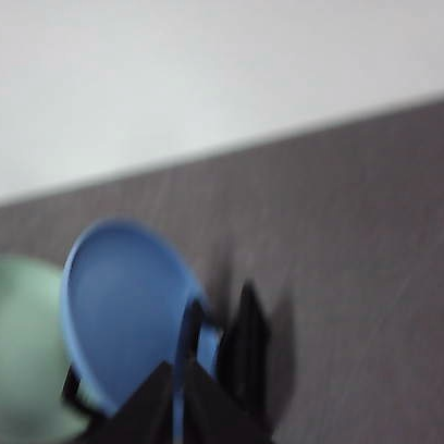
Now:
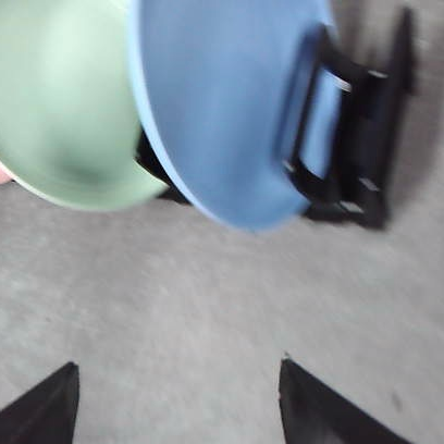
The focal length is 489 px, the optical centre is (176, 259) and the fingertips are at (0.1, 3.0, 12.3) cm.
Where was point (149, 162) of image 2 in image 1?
[74, 399]
